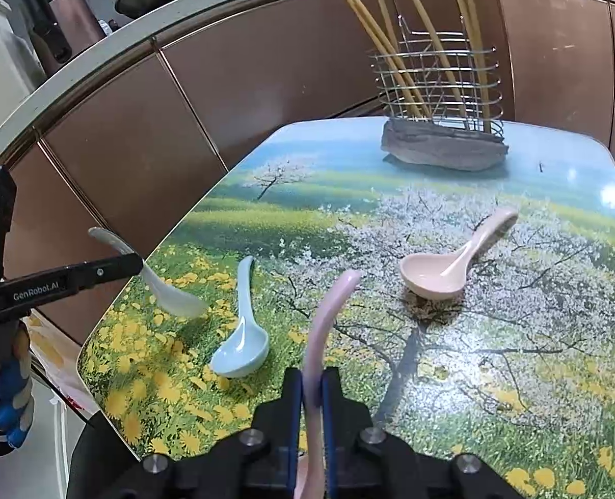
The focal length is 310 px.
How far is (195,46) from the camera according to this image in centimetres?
45.7

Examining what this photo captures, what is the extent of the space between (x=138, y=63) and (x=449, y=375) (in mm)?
616

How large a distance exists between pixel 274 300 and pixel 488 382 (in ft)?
0.607

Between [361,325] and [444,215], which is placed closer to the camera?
[361,325]

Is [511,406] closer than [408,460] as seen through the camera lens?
No

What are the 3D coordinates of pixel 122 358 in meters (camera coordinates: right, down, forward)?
(-0.207, 0.114, 0.287)

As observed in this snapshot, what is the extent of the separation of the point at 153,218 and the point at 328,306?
1.839 ft

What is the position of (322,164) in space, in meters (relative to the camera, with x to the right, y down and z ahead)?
(0.021, -0.119, 0.424)

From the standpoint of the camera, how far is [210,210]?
443mm

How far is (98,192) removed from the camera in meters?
0.478

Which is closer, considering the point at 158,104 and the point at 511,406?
the point at 511,406

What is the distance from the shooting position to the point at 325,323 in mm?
100

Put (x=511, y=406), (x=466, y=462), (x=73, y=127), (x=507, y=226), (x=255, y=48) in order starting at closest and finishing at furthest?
(x=466, y=462), (x=511, y=406), (x=507, y=226), (x=73, y=127), (x=255, y=48)

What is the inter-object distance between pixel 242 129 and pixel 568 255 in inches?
22.57

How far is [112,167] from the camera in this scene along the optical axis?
47.6 centimetres

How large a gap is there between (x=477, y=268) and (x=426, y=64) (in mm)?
763

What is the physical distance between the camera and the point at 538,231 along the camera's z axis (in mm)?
222

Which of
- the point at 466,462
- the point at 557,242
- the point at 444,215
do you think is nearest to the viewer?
the point at 466,462

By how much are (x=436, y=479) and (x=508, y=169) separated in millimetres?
342

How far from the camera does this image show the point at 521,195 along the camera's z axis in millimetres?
259

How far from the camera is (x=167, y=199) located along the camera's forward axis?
56.4 cm

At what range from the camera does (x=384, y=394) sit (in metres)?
0.178

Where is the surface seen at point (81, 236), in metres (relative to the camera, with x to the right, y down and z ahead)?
(-0.432, -0.042, 0.487)
